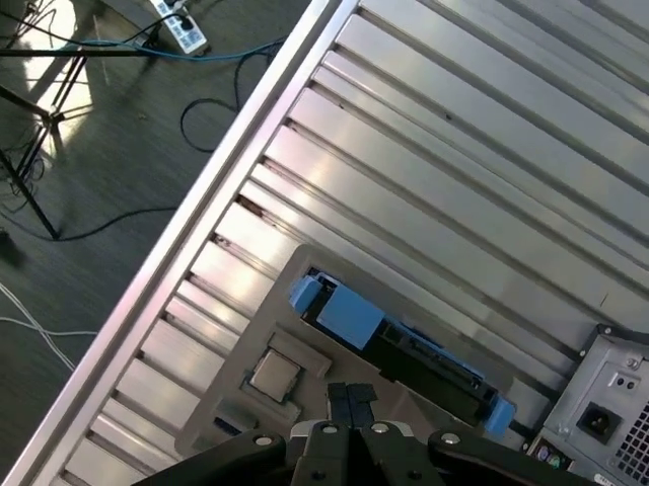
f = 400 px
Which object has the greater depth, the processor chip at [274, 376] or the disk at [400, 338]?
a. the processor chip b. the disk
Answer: a
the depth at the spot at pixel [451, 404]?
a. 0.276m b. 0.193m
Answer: b
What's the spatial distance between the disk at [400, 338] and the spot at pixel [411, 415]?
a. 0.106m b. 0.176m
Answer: b
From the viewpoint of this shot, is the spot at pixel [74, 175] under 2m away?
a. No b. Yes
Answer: b
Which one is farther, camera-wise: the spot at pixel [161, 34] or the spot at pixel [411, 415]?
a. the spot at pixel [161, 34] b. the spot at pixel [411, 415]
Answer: a
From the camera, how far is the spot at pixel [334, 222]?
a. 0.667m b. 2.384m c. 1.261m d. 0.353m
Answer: d
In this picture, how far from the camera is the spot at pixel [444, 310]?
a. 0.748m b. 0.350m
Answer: b
